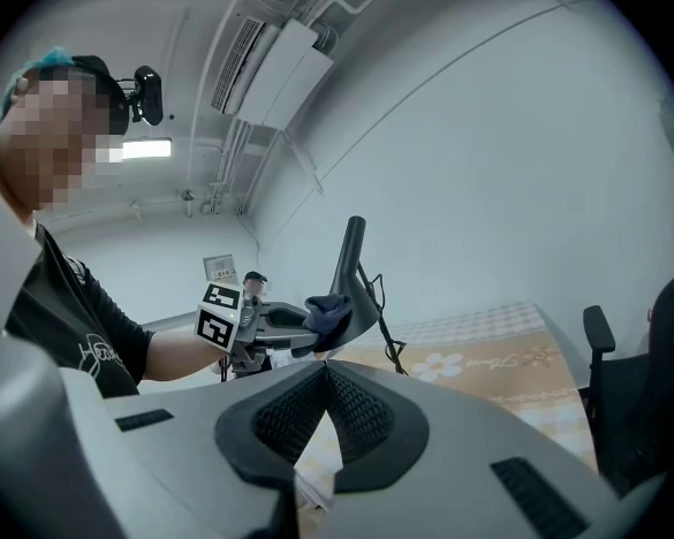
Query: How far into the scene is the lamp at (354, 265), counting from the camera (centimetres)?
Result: About 37.0 centimetres
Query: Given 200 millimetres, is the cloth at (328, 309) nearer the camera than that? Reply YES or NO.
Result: NO
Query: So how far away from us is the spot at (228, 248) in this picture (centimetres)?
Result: About 250.0 centimetres
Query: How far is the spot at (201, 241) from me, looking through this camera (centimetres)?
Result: About 222.7 centimetres
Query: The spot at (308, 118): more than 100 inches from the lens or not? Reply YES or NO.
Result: NO
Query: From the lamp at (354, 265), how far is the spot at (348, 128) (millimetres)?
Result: About 1479 millimetres
